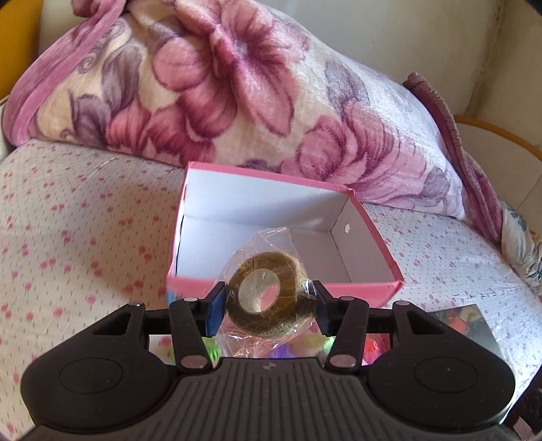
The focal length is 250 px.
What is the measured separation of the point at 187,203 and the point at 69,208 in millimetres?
222

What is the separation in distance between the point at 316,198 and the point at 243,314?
320 mm

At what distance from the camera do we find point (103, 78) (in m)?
0.403

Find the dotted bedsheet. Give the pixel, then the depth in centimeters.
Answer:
(68, 221), 32.4 centimeters

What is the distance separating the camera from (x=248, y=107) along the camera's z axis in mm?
444

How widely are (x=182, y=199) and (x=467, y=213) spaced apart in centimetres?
92.3

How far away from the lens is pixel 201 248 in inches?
14.48

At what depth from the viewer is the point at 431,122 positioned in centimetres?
63.9

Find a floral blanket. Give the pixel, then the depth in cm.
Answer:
(237,85), 42.7 cm

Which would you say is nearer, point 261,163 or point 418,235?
point 261,163

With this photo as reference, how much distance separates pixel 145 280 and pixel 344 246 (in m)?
0.326

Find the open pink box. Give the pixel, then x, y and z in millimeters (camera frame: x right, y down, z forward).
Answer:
(366, 217), at (152, -13, 373)

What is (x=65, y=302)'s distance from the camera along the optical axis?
23.3 centimetres

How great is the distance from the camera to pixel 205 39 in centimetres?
40.1

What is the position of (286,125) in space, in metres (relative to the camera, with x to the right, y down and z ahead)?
(0.034, -0.196, 0.467)

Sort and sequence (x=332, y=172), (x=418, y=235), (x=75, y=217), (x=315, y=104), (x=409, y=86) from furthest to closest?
(x=409, y=86) → (x=418, y=235) → (x=332, y=172) → (x=315, y=104) → (x=75, y=217)

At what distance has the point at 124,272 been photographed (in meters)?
0.301

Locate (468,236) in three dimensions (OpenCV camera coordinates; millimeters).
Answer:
(680, 36, 665)

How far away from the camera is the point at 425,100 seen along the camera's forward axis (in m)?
0.651

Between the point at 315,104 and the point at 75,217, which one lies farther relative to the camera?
the point at 315,104

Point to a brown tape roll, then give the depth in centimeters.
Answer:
(271,307), 12.8 centimeters
